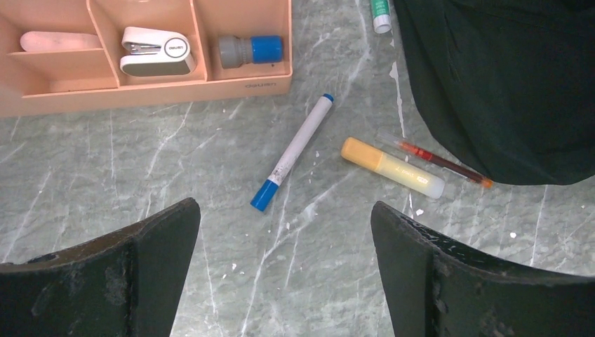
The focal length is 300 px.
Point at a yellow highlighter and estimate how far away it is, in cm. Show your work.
Position in the image: (391, 168)
Opposite edges: (342, 145), (443, 190)
Apparent span = sqrt((443 - 342)^2 + (190 - 145)^2) = 111 px
True span ≈ 12.0 cm
Distance from the camera = focal length * true span / apparent span = 300 * 12.0 / 111 = 32.4 cm
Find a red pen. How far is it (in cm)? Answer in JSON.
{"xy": [438, 160], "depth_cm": 33.4}
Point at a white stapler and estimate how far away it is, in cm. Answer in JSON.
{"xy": [156, 51], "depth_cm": 27.6}
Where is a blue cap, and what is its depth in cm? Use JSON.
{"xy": [249, 49], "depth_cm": 30.8}
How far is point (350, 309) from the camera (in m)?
0.308
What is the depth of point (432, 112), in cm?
34.1
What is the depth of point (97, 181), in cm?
30.3
